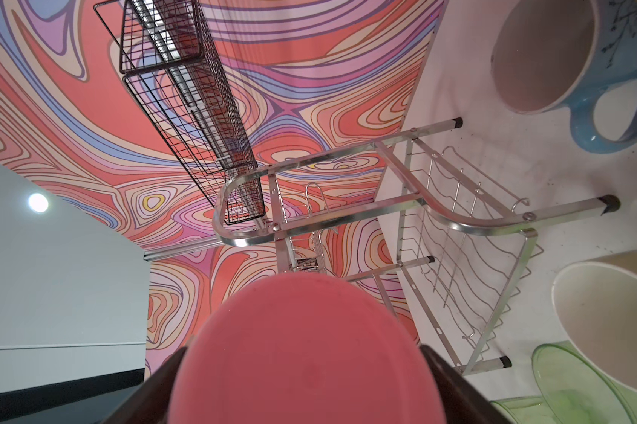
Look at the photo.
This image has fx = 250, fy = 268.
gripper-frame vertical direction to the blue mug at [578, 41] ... up
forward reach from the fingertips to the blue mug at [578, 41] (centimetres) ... 18.7
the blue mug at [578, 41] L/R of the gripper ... right
